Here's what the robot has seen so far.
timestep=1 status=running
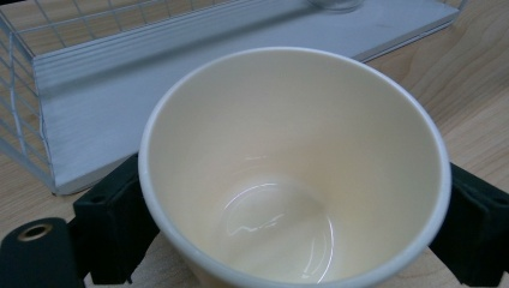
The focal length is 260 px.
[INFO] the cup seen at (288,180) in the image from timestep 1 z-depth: 14 cm
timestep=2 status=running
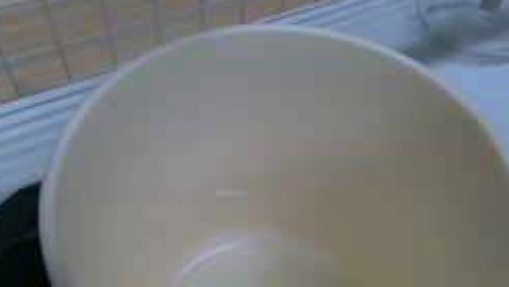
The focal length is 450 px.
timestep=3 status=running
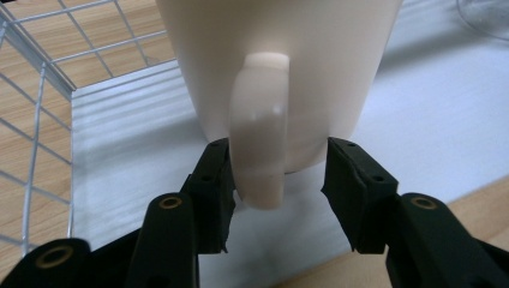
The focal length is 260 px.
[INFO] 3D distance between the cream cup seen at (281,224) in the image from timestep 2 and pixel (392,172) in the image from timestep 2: 4 cm
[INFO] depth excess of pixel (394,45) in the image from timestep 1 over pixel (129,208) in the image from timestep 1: 18 cm
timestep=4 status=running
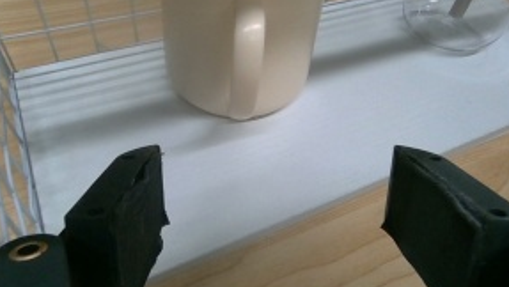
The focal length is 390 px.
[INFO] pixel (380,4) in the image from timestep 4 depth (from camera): 31 cm
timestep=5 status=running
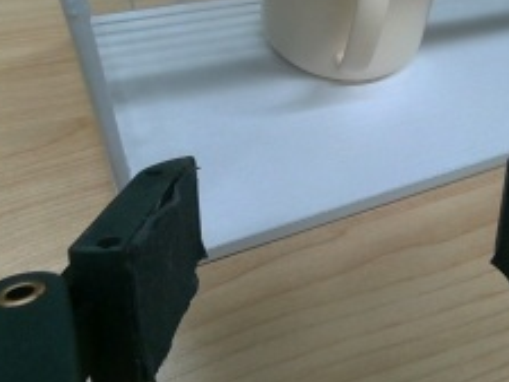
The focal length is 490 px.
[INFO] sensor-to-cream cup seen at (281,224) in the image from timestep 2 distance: 13 cm
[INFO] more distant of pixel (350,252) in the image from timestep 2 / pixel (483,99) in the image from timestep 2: pixel (483,99) in the image from timestep 2
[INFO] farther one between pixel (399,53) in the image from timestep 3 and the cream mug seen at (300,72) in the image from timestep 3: pixel (399,53) in the image from timestep 3
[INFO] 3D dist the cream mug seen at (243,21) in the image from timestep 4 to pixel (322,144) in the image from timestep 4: 9 cm
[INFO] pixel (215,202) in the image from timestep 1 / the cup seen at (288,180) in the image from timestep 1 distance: 4 cm
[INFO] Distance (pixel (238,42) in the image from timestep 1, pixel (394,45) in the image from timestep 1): 15 cm
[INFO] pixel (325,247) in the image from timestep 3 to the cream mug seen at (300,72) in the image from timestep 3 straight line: 8 cm
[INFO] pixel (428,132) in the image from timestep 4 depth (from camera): 23 cm
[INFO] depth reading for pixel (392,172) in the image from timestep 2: 10 cm
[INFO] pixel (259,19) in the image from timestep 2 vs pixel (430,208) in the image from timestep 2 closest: pixel (430,208) in the image from timestep 2
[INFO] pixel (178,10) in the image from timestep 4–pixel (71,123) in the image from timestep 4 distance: 9 cm
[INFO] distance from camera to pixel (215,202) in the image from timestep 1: 12 cm
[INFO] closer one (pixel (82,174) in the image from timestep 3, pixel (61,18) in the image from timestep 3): pixel (82,174) in the image from timestep 3
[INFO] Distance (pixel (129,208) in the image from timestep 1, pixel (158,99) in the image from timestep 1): 14 cm
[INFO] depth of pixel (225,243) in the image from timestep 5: 18 cm
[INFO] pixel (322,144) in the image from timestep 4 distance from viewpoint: 21 cm
